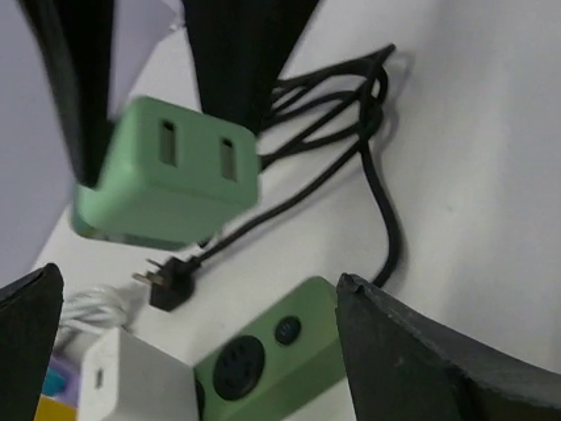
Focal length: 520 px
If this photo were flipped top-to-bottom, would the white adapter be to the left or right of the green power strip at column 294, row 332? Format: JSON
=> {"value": "left"}
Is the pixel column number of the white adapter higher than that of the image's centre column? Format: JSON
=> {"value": "no"}
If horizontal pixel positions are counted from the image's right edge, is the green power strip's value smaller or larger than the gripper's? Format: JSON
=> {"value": "smaller"}
